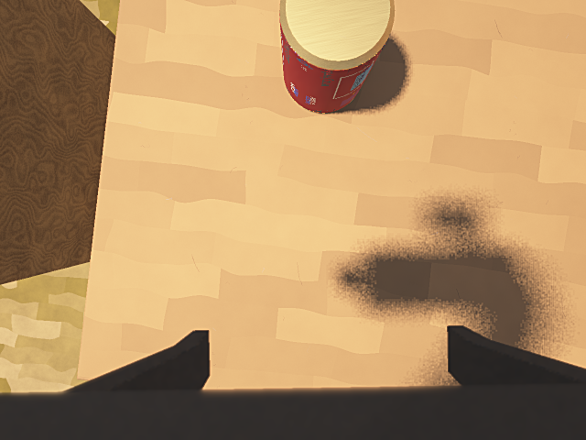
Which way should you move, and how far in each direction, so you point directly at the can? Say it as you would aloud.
right: one centimetre, then up: sixteen centimetres
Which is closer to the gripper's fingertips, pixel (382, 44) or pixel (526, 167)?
pixel (382, 44)
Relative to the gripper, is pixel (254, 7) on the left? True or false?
true
